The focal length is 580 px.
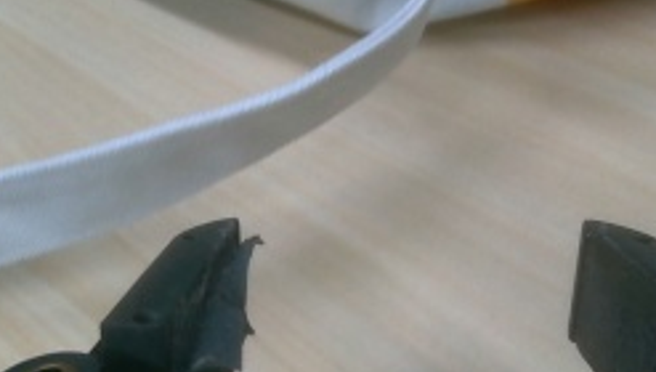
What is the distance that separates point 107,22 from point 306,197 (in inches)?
4.78

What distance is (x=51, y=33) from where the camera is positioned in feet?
0.771

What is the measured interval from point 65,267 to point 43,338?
0.072 ft

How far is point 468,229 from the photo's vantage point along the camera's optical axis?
156 millimetres

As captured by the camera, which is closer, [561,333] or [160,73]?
[561,333]

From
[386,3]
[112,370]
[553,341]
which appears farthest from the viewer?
[386,3]

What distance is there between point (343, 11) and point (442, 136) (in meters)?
0.060

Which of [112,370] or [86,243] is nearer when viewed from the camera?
[112,370]

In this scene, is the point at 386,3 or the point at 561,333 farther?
the point at 386,3

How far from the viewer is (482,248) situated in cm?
15.3

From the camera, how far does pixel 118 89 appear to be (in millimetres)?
211

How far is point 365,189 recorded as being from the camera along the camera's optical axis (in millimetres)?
169

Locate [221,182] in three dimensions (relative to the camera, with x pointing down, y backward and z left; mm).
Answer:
(-1, -180, 32)

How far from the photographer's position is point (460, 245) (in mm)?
154

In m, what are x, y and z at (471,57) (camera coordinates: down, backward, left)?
(-0.043, -0.192, -0.048)

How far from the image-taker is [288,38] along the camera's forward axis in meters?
0.211

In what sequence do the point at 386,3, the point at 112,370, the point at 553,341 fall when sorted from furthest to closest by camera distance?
the point at 386,3, the point at 553,341, the point at 112,370

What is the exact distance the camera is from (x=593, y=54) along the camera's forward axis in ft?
0.603

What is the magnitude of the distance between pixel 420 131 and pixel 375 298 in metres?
0.056

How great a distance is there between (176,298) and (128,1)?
0.647 ft

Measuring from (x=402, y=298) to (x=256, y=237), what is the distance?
4.3 cm

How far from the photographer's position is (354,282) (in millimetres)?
153

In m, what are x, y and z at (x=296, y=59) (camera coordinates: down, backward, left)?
(-0.044, -0.205, 0.011)
